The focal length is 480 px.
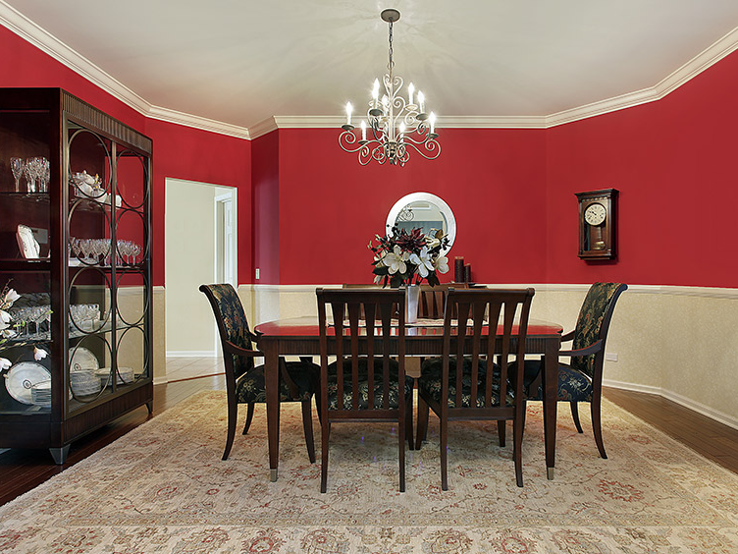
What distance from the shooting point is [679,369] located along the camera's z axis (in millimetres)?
3738

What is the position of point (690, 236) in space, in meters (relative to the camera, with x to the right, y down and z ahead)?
(2.55, -0.32, 3.66)

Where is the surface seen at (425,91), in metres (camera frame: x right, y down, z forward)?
(0.51, -1.65, 4.30)

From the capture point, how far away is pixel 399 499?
2.22m

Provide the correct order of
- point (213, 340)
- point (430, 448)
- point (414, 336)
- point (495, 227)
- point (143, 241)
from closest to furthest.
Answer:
point (414, 336) < point (430, 448) < point (143, 241) < point (495, 227) < point (213, 340)

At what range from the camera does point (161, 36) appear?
3396 millimetres

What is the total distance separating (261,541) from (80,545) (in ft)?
2.28

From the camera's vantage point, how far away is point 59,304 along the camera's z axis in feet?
9.20

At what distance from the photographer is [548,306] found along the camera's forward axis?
15.9 feet

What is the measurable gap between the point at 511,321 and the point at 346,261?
299 cm

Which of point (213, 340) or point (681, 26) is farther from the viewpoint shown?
point (213, 340)

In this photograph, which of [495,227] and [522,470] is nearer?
[522,470]

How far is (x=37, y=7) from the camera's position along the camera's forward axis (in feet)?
10.1

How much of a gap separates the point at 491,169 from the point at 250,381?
11.2 feet

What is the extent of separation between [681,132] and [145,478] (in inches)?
175

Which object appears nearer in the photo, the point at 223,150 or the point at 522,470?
the point at 522,470

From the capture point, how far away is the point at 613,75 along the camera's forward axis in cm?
382

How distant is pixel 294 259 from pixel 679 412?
12.2 ft

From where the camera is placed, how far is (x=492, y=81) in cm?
398

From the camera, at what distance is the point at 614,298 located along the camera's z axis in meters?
2.59

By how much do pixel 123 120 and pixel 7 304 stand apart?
2539 mm

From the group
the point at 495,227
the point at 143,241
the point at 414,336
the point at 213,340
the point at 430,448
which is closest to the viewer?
the point at 414,336

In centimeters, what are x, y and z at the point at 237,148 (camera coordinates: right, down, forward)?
(-144, -141, 544)
